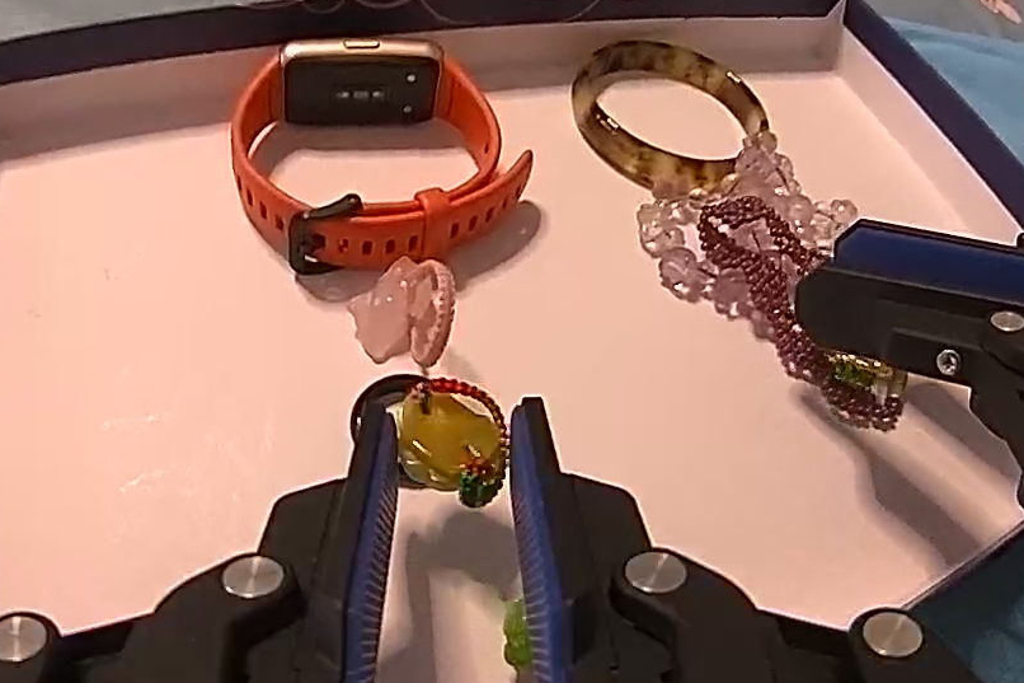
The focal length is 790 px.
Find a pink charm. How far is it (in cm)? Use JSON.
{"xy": [408, 309], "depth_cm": 15.6}
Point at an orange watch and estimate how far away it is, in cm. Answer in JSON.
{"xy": [351, 80], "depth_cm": 19.8}
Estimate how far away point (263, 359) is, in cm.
16.0
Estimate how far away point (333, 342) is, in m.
0.16
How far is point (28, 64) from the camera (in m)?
0.18
